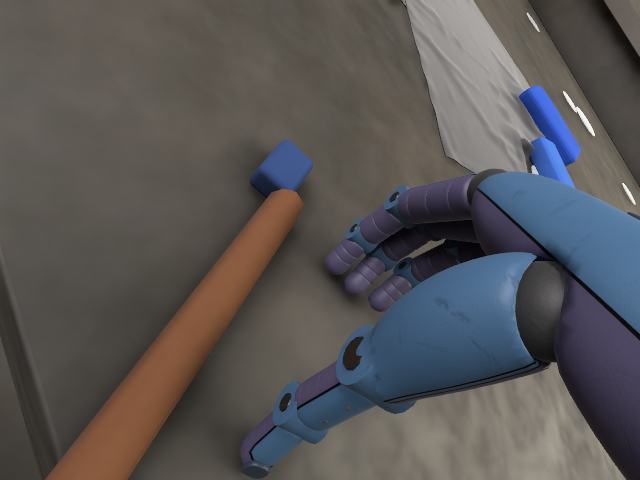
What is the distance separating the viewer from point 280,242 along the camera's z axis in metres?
0.186

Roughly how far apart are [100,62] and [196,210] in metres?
0.085

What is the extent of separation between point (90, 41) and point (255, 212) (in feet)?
0.375

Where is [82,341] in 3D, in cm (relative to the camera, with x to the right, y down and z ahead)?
(-8.5, 3.6, 13.1)

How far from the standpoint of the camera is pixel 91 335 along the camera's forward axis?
0.133m

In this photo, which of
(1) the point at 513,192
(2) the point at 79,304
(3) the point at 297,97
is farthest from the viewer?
(3) the point at 297,97

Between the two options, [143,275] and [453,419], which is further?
[453,419]

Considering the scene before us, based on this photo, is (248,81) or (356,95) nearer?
(248,81)

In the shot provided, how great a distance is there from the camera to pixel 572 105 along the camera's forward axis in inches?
40.20

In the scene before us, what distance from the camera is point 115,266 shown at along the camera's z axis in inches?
5.79

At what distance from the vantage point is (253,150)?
0.715 feet

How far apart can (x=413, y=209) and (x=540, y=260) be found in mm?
79

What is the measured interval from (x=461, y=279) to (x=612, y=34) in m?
1.664

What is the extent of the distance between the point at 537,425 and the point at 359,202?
0.749ft

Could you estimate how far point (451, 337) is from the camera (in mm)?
86

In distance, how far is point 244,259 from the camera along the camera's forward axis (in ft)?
0.533

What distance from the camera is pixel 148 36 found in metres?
0.203

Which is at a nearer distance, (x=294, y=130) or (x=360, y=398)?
(x=360, y=398)

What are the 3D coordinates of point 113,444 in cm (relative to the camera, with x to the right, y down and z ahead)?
(-6.2, 6.1, 11.0)

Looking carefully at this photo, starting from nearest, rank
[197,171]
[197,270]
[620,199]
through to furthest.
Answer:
[197,270]
[197,171]
[620,199]

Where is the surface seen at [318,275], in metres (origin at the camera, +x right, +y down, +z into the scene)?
(-0.001, 0.020, 0.211)

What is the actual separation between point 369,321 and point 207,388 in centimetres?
10.5

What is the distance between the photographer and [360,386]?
4.26 inches
